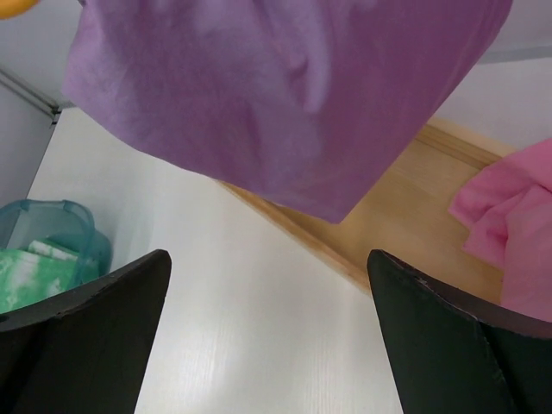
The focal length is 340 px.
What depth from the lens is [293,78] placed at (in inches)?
6.51

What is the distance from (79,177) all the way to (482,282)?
0.71 meters

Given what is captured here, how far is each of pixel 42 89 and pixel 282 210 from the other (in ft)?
2.19

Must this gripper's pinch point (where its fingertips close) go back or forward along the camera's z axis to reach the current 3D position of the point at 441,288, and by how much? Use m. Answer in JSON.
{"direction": "back", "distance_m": 0.051}

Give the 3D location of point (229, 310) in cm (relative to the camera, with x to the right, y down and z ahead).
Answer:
(-6.5, 14.2, 47.9)

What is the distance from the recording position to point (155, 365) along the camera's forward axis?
1.579ft

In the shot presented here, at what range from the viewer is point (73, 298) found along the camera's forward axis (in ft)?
0.29

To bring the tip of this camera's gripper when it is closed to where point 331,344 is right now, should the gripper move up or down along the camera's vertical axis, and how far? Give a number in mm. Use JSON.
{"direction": "down", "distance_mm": 149}

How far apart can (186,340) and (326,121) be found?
1.336 feet

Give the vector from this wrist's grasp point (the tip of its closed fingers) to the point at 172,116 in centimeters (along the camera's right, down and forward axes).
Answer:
(-4.3, -6.2, 0.2)

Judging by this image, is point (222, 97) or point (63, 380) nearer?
point (63, 380)

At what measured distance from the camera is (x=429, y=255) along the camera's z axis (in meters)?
0.42

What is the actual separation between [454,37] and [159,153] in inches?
7.82

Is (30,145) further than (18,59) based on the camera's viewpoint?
Yes

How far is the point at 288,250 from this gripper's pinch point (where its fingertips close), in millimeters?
339

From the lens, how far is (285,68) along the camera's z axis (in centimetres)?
16.0

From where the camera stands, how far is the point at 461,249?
412 mm

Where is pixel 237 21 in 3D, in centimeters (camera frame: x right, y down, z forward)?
(-1.6, -7.9, 14.1)

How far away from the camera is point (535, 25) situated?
47.1cm

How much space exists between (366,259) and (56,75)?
2.396 ft

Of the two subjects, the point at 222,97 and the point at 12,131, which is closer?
the point at 222,97

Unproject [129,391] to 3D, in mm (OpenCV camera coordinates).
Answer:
(-47, 59, 108)

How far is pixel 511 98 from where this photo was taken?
47.1 cm

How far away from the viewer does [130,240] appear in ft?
1.89

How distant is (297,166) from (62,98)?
0.80 m

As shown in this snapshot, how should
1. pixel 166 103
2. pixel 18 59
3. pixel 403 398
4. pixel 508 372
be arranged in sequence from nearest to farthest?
1. pixel 508 372
2. pixel 403 398
3. pixel 166 103
4. pixel 18 59

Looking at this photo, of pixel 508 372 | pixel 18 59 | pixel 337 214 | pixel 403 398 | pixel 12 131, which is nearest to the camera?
pixel 508 372
